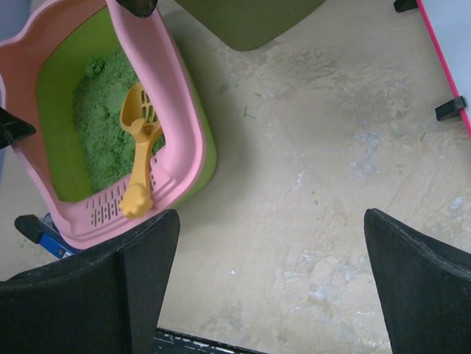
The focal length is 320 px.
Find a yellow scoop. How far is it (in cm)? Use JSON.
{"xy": [139, 122], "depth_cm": 44.2}
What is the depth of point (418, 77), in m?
0.39
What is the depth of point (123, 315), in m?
0.09
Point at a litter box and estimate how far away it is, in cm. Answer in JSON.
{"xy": [74, 29], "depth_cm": 50.0}
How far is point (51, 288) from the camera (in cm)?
6.4
